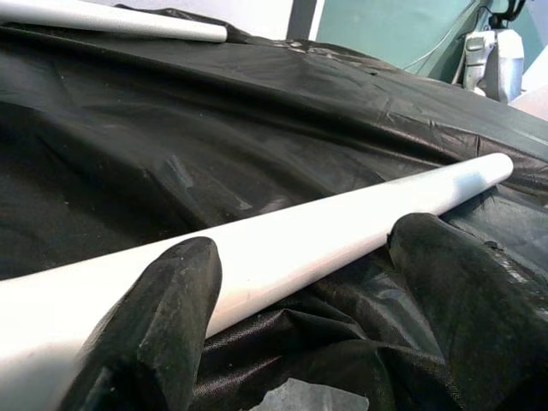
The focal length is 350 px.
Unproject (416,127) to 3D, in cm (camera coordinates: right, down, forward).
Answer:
(12.8, -7.2, 32.3)

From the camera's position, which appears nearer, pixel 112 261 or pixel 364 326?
pixel 112 261

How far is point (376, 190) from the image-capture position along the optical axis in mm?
183

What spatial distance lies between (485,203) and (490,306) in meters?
0.253

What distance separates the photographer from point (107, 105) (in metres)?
0.285

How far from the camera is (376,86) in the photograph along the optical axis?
447mm

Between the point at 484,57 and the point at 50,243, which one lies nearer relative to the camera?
the point at 50,243

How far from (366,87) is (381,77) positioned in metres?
0.142

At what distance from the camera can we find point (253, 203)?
0.213 metres

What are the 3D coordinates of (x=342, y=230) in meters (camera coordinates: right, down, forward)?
(0.028, 0.012, 0.154)

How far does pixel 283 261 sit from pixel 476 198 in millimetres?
222

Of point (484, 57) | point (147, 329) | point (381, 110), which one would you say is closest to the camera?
point (147, 329)

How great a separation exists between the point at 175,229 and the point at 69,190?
0.070 meters

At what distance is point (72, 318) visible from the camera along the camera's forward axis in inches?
3.38

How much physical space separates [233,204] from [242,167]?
0.047 meters

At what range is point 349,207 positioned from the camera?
164mm

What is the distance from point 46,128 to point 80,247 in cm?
10.8

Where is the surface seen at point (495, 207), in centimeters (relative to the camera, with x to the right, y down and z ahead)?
(17.4, 0.3, 27.8)

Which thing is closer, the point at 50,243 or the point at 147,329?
the point at 147,329

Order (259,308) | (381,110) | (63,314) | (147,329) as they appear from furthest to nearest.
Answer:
1. (381,110)
2. (259,308)
3. (63,314)
4. (147,329)

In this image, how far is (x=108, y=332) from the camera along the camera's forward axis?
0.061m

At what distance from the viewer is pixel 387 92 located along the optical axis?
0.419 meters

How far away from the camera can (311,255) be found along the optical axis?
0.141m
